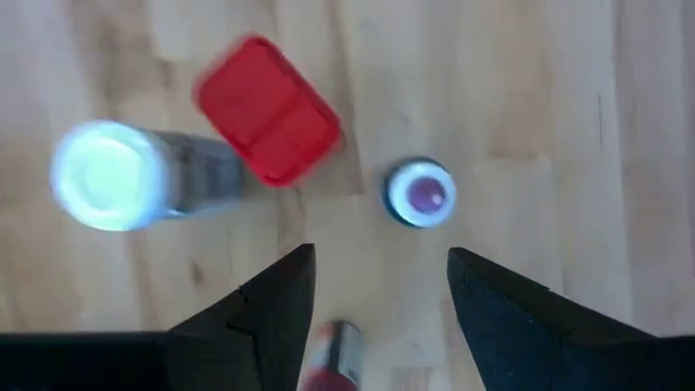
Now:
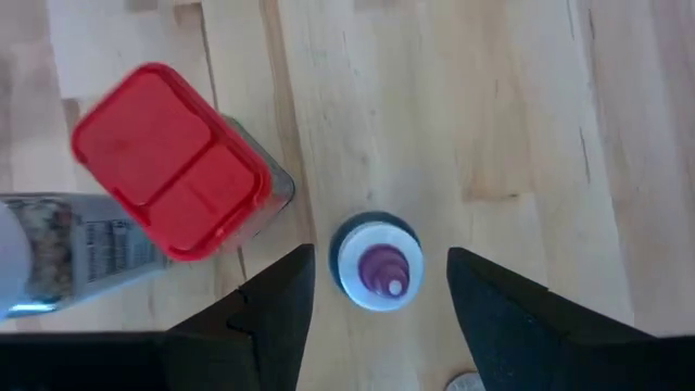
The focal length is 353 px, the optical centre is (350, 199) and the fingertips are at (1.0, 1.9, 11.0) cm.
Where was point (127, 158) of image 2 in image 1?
[237, 109]
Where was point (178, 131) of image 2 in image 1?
[275, 90]
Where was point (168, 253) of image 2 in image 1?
[264, 180]
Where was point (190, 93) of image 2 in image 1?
[285, 61]
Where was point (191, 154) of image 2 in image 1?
[283, 107]
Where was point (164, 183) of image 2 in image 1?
[262, 128]
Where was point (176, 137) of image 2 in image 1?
[273, 94]
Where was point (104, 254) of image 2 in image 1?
[206, 182]
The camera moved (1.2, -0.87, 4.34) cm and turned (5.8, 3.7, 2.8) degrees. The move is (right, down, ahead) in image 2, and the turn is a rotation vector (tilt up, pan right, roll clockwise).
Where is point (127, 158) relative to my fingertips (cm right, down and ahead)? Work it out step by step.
In image 1: (237, 109)
Lens distortion: small
Corrected for the turn = (237, 109) rotated by (-5.8, -3.7, -2.8) degrees = (210, 151)
Disparity in x = 210 - 127 = 83 px
Pixels from centre = 210 - 350 = -140 px
Depth = (focal length * move right - pixels from centre * move ahead) / disparity = (353 * 1.2 - (-140) * 4.34) / 83 = (423.6 - (-607.6)) / 83 = 1031.2 / 83 = 12.4 cm
Right of the camera = (x - centre x) * depth / focal length = (127 - 350) * 12.4 / 353 = -7.8 cm
Down from the camera = (y - centre y) * depth / focal length = (158 - 199) * 12.4 / 353 = -1.4 cm
From the fingertips = (right, down, depth) - fingertips = (-7.8, -1.4, 12.4) - (1.0, 1.9, 11.0) = (-8.8, -3.3, 1.4) cm
If I closed now, would that point be between the fingertips? no
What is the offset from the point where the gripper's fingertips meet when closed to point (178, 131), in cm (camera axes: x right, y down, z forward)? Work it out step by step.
In image 1: (275, 90)
Lens distortion: small
Corrected for the turn = (275, 90) rotated by (-5.8, -3.7, -2.8) degrees = (249, 131)
Disparity in x = 249 - 178 = 71 px
Pixels from centre = 249 - 350 = -101 px
Depth = (focal length * move right - pixels from centre * move ahead) / disparity = (353 * 1.2 - (-101) * 4.34) / 71 = (423.6 - (-438.34)) / 71 = 861.94 / 71 = 12.1 cm
Right of the camera = (x - centre x) * depth / focal length = (178 - 350) * 12.1 / 353 = -5.9 cm
Down from the camera = (y - centre y) * depth / focal length = (131 - 199) * 12.1 / 353 = -2.3 cm
From the fingertips = (right, down, depth) - fingertips = (-5.9, -2.3, 12.1) - (1.0, 1.9, 11.0) = (-6.9, -4.2, 1.1) cm
If I closed now, would that point be between the fingertips? no
